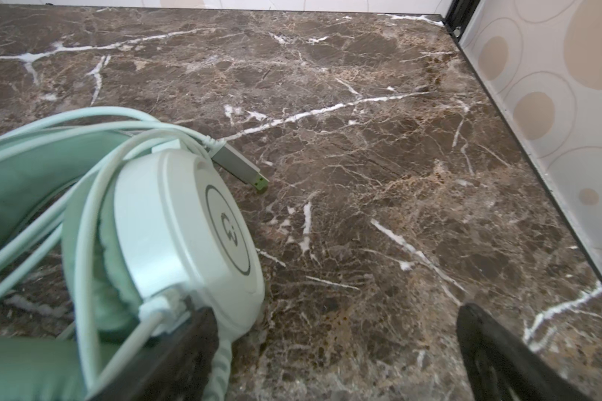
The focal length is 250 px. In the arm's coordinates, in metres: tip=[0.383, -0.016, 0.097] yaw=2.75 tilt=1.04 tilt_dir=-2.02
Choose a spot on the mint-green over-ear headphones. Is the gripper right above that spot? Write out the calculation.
Mint-green over-ear headphones: at (125, 190)
Spot straight below the gripper: (324, 331)
Gap right in the image ≈ -0.083 m
Gap up in the image ≈ 0.039 m
Image right, in the arm's axes = (cos(yaw), sin(yaw)) = (cos(2.75), sin(2.75)) = (-0.924, 0.382)
Image up, in the arm's axes = (-sin(yaw), cos(yaw)) = (-0.382, -0.924)
Move = gap right * image right + gap up * image up = -0.083 * (-0.924, 0.382) + 0.039 * (-0.382, -0.924) = (0.062, -0.068) m
New position = tip + move = (0.383, -0.016) + (0.062, -0.068) = (0.445, -0.084) m
Length of the move = sqrt(0.062^2 + (-0.068)^2) = 0.092 m
Lined up (within 0.02 m)? 0.092 >= 0.02, so no
